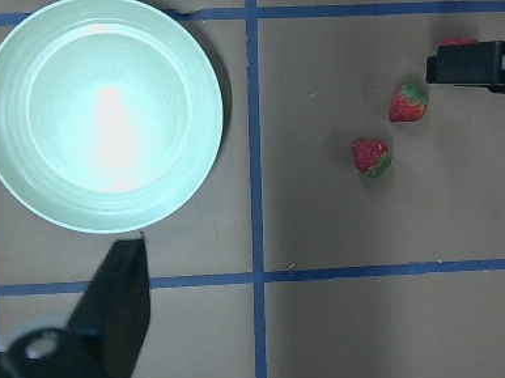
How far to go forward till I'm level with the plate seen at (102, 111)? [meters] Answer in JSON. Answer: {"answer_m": 0.354}
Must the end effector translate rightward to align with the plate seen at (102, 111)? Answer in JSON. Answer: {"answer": false}
